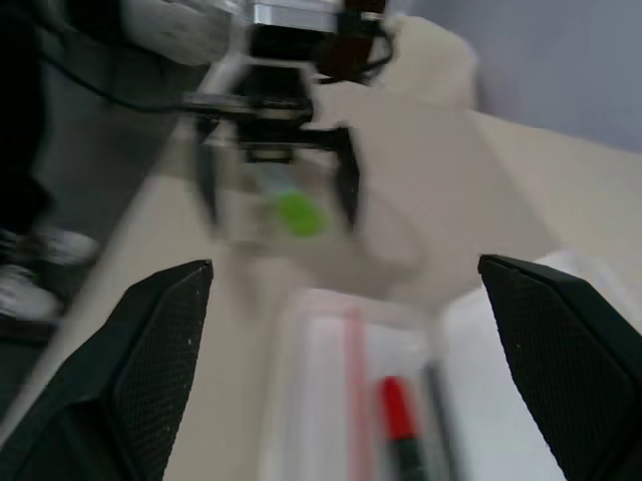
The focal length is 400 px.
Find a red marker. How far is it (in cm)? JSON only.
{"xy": [402, 433], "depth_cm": 18.2}
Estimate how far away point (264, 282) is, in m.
0.260
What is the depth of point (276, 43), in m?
0.219
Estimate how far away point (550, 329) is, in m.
0.073
